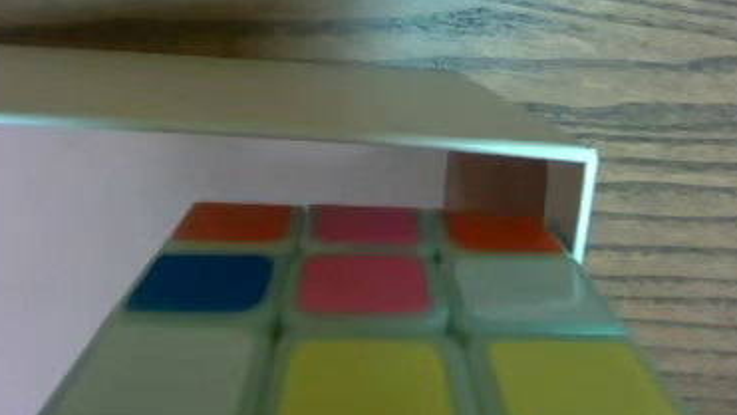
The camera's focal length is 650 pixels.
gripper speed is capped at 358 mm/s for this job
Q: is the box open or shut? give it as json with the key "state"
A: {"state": "open"}
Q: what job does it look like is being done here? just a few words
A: moving a puzzle cube into or out of a box
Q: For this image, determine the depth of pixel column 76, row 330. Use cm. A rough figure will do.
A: 19
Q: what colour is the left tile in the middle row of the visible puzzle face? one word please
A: blue
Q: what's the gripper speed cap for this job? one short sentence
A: the gripper speed is capped at 358 mm/s.
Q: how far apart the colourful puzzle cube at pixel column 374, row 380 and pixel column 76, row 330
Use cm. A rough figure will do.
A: 15
